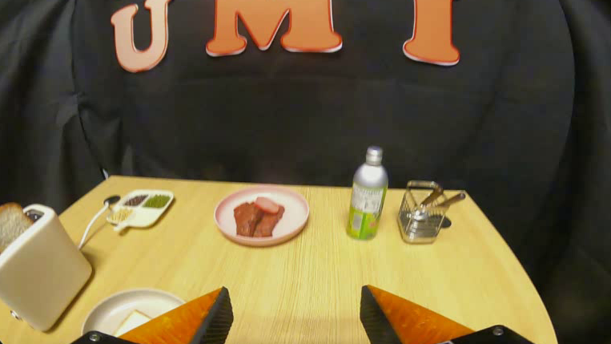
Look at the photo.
Depth reading at the table at pixel (306, 270), in cm?
It's roughly 42 cm from the lens.

Distance to point (217, 232) exceeds distance to point (434, 268) by how much, in cm?
Depth difference is 11 cm.

How far is the white plate at pixel (114, 307) to the table at pixel (306, 270), in cm?
About 34 cm.

